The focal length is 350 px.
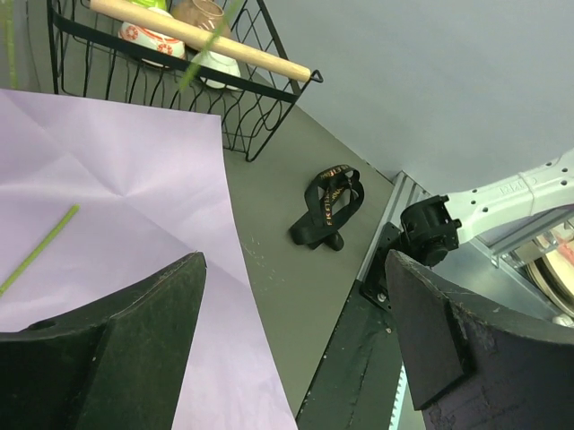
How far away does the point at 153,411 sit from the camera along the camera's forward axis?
0.318ft

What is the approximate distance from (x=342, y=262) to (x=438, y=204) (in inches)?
6.84

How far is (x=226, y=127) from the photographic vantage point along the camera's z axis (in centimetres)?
62.0

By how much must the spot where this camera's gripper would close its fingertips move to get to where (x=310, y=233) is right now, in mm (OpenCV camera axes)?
(29, 8, 400)

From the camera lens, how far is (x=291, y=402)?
40.1 cm

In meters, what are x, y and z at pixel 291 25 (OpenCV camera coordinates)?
(-0.001, -0.411, 0.751)

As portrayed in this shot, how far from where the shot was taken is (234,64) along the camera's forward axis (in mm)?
667

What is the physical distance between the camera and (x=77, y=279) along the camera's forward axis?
36.2cm

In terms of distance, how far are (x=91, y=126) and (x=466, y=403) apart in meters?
0.46

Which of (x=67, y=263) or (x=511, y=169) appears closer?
(x=67, y=263)

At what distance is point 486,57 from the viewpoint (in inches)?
25.53

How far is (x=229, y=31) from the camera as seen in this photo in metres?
0.75

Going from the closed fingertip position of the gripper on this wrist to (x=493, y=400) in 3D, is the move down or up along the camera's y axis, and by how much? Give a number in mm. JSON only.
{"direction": "down", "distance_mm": 17}

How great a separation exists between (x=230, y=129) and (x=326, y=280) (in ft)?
1.03

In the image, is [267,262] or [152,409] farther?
[267,262]

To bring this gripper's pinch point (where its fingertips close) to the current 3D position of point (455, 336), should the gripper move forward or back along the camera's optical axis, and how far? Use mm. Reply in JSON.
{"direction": "back", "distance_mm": 66}

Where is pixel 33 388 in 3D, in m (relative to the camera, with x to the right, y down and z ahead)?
(-0.042, 0.028, 0.056)

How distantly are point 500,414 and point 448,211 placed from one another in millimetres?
484

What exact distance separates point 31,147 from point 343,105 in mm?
612

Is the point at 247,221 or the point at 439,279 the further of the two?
the point at 247,221

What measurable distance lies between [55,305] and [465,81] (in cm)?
75.7

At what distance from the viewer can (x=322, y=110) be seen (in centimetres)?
81.4

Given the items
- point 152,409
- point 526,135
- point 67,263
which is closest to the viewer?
point 152,409

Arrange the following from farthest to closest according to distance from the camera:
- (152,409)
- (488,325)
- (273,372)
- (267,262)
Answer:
1. (267,262)
2. (273,372)
3. (152,409)
4. (488,325)

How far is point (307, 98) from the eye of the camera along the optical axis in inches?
32.07

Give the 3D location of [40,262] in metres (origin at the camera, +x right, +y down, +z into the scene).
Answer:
(-0.256, 0.047, 0.353)

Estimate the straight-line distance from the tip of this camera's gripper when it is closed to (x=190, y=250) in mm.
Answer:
326
